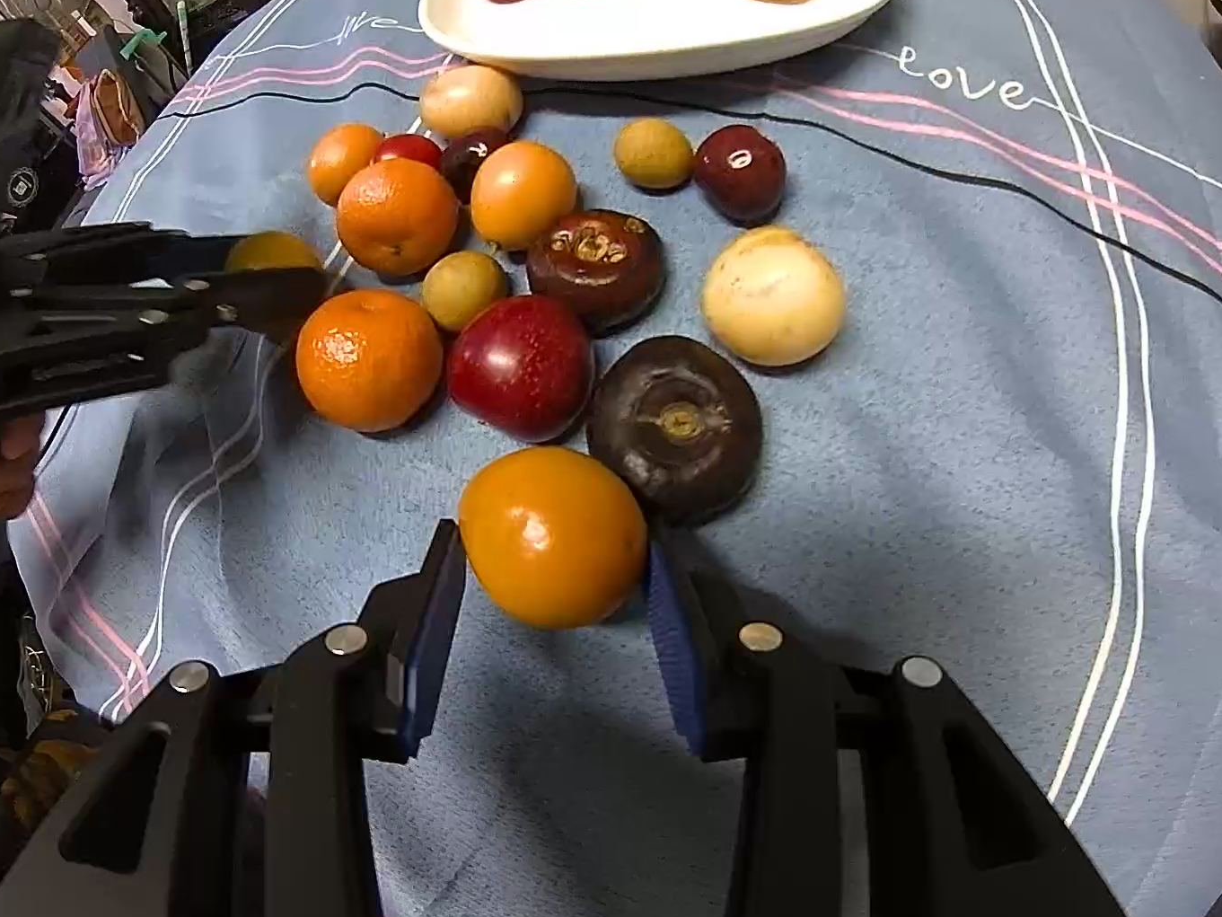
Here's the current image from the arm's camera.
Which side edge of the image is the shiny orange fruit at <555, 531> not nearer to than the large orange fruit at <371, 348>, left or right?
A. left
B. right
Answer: A.
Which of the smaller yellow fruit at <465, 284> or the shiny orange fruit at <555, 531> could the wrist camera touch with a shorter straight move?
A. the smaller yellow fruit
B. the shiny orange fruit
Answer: B.
